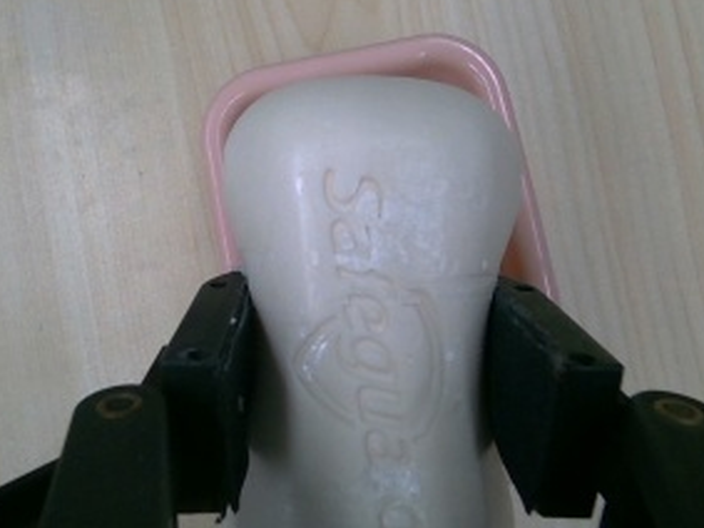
the spot at pixel <583, 414> distance to camera	7 centimeters
viewer distance to the spot at pixel <700, 384>	18 centimeters
white soap bar (x, y)	<369, 282>
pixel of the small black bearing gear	Not in frame
